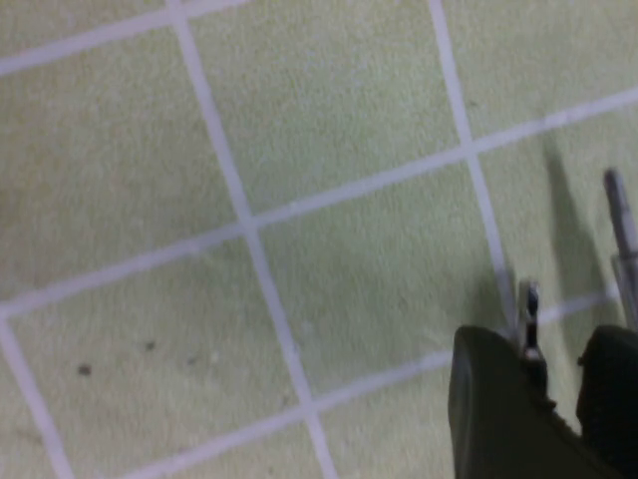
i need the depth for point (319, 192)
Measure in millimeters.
approximately 121 mm
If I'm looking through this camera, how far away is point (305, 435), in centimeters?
approximately 12.6 cm
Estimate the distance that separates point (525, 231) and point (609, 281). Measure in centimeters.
approximately 2.3 cm
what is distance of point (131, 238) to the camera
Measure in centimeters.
approximately 11.5 cm
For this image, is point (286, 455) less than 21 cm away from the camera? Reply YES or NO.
YES
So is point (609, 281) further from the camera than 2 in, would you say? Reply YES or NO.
YES
